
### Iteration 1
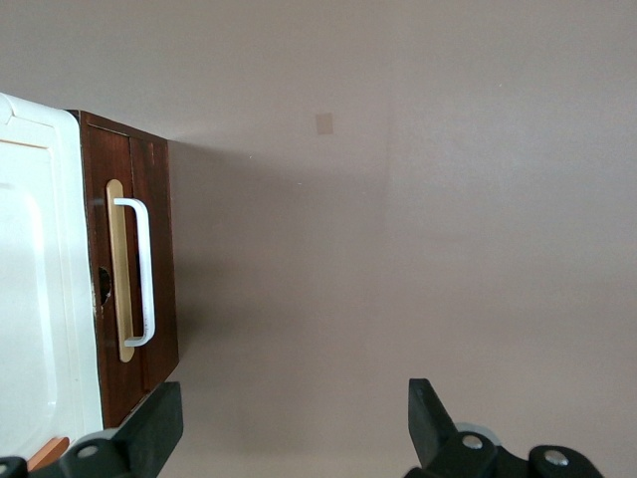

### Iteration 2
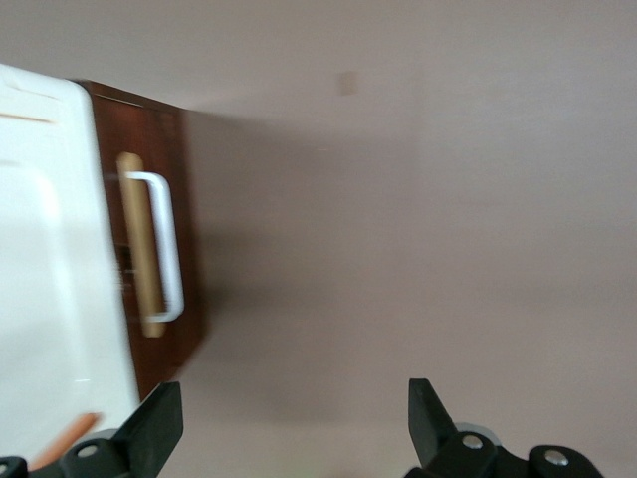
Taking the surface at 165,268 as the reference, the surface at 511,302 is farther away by 12.4 centimeters.
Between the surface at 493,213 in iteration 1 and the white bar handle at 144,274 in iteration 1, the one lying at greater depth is the surface at 493,213 in iteration 1.
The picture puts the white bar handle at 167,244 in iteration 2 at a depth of 42.8 centimeters.
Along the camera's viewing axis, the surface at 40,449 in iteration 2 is 28.9 centimeters out.
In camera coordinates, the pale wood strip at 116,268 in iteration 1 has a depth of 41.9 centimeters.
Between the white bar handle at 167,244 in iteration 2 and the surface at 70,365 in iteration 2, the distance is 15.4 centimeters.
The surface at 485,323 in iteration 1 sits 59.1 centimeters from the camera.
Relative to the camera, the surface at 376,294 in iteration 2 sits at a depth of 57.2 centimeters.
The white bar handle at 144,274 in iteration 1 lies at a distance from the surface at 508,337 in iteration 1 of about 52.5 centimeters.
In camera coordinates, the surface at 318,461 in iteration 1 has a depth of 63.0 centimeters.
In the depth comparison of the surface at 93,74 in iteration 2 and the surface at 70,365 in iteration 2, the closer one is the surface at 70,365 in iteration 2.
